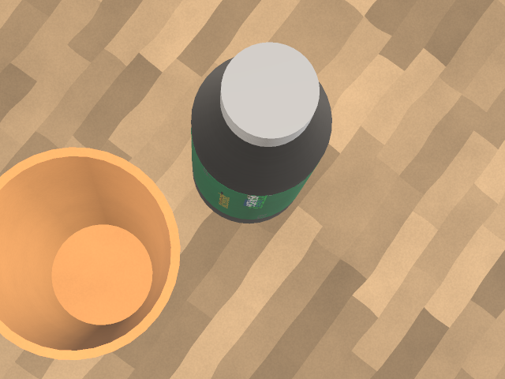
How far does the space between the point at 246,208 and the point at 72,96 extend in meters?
0.10

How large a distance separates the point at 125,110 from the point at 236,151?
0.13 m

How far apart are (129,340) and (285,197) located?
87 mm

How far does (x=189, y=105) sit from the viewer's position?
1.483 ft

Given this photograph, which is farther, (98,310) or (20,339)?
(98,310)

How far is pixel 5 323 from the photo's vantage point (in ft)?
1.08

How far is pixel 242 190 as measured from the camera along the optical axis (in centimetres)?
35.8

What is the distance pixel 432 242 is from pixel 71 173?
17.0cm

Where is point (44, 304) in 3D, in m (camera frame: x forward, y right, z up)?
(0.404, -0.081, -0.045)

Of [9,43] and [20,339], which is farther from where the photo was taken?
[9,43]

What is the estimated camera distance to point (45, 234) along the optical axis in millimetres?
407

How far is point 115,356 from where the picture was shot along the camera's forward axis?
43.4 centimetres

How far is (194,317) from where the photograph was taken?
0.44 m

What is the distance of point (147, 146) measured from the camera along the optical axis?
44.8 centimetres

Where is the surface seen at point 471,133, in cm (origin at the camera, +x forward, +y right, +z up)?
(45.7, 9.7, 2.5)

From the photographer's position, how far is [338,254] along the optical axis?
446 millimetres

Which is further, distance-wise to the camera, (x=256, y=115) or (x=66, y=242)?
(x=66, y=242)
